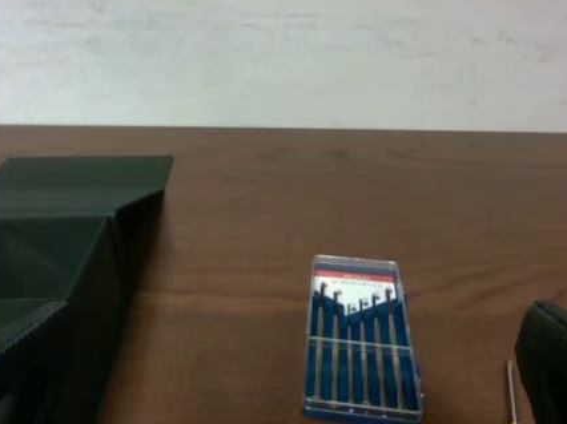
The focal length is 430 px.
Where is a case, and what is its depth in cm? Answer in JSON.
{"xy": [364, 371], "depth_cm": 26.7}
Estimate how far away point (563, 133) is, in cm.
62.3
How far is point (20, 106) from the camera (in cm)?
58.0
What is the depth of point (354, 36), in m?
0.537
